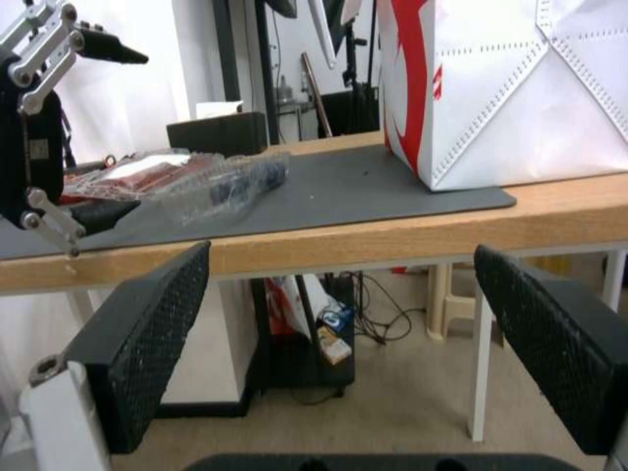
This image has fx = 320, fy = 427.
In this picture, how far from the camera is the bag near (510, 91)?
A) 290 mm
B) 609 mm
A) 290 mm

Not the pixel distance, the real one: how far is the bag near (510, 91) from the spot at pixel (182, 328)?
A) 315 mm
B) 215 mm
A) 315 mm

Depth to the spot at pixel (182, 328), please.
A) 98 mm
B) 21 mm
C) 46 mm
A) 98 mm

